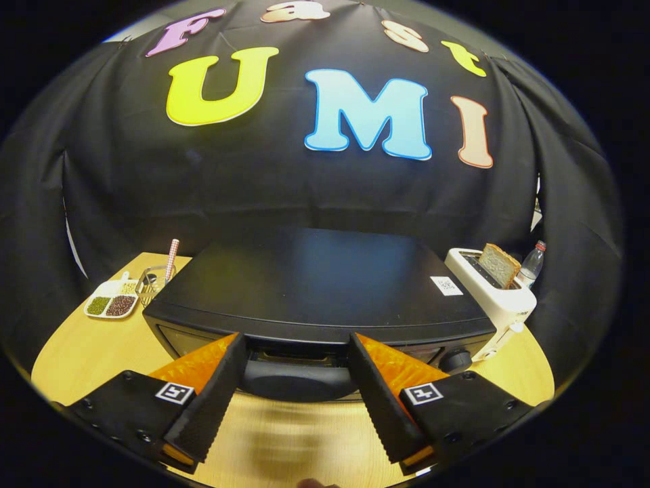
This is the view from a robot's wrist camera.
Q: What's the camera depth reading for the spot at pixel column 223, row 302?
A: 15.5cm
Q: From this vantage point, how far off is the toaster oven at pixel column 311, row 291?
A: 18.3cm
Q: What's the distance from my viewpoint to the spot at pixel column 270, row 341?
A: 13.0cm
Q: Quick one: depth of the spot at pixel column 166, row 234?
A: 50.4cm
Q: What is the depth value of the spot at pixel column 269, row 123?
A: 44.1cm
